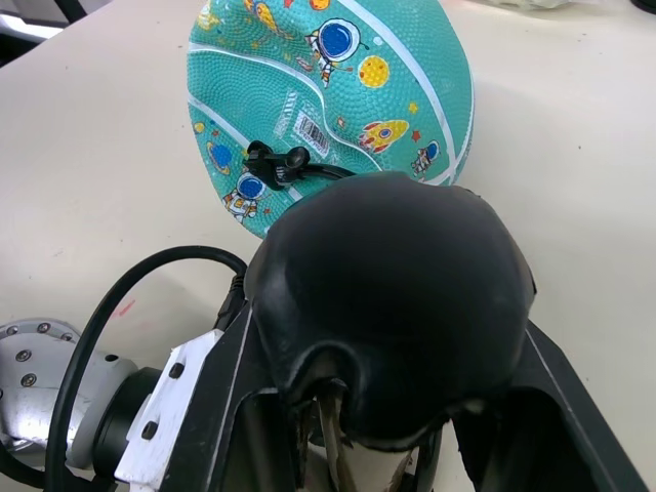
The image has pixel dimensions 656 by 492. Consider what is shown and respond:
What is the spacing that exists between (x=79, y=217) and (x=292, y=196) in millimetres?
216

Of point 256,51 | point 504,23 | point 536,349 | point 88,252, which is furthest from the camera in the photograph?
point 504,23

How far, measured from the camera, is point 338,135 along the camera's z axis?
0.657ft

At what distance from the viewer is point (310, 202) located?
0.070 meters

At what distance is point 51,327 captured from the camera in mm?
193

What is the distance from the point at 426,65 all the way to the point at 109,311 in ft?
0.587

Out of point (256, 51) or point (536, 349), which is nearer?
point (536, 349)

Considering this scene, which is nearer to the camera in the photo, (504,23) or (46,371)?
(46,371)

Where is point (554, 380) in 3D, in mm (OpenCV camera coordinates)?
(36, 22, 63)

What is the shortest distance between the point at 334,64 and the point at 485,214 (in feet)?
0.457

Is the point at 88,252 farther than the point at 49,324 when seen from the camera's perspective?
Yes

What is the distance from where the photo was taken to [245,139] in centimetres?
25.4

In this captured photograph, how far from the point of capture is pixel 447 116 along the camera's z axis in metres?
0.202

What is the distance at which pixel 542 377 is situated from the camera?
0.207ft

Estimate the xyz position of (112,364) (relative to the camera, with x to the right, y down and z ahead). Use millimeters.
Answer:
(-98, 56, 184)

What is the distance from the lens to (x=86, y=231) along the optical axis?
12.98 inches

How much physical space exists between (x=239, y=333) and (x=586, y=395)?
0.056 metres

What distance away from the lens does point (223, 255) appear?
19.6 cm

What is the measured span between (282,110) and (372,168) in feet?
0.237

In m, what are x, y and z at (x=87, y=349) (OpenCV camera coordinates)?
(-0.093, 0.042, 0.156)

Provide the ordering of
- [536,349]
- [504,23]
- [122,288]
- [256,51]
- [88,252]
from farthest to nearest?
[504,23] → [88,252] → [256,51] → [122,288] → [536,349]

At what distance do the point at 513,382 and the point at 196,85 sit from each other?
0.253 meters

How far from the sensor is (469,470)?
0.240 feet
